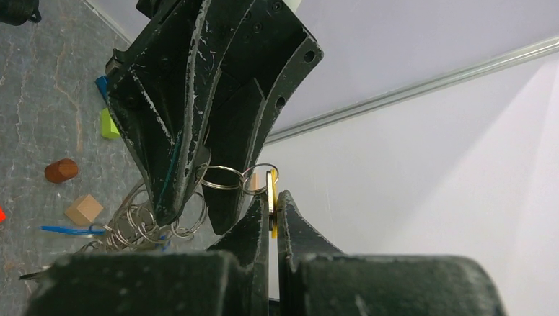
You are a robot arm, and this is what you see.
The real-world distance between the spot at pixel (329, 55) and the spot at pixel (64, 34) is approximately 22.6 in.
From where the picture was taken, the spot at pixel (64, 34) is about 20.6 in away.
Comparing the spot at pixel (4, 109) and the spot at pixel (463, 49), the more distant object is the spot at pixel (463, 49).
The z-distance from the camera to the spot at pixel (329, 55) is 31.9 in.
